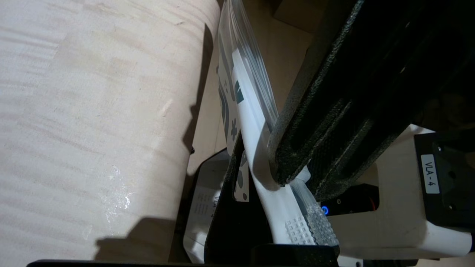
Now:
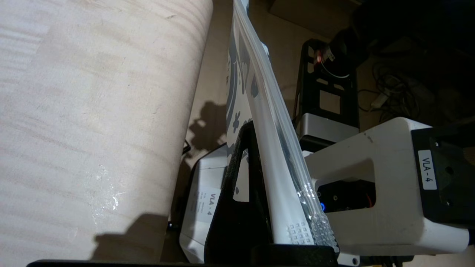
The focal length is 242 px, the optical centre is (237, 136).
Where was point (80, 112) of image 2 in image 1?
[94, 115]
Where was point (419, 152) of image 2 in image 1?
[422, 156]
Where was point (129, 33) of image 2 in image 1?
[141, 39]
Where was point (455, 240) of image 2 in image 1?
[458, 244]
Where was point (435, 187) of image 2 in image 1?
[437, 191]
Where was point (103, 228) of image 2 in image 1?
[116, 227]
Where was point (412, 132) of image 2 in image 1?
[414, 137]
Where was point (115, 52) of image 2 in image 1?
[128, 57]
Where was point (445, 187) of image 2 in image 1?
[447, 191]
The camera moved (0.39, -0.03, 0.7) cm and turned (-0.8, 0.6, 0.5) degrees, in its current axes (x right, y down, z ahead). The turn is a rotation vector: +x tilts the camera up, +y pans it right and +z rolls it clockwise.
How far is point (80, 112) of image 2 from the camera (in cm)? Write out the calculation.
Same point in image 1: (94, 115)
Lens distortion: small
Without the rotation = (94, 115) rotated by (0.8, -0.6, -0.5) degrees = (90, 113)
Parallax in x = 90 - 80 = 10 px
Pixels from centre = 90 - 237 = -147 px
Depth = (focal length * move right - pixels from centre * move ahead) / parallax = (242 * 0.39 - (-147) * 0.7) / 10 = (94.38 - (-102.9)) / 10 = 197.28 / 10 = 19.7 cm
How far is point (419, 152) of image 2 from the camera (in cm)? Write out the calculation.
Same point in image 1: (422, 156)
Lens distortion: small
Without the rotation = (422, 156) rotated by (0.8, -0.6, -0.5) degrees = (418, 151)
Parallax in x = 418 - 419 = -1 px, too small to triangulate
Depth: about 24.2 cm
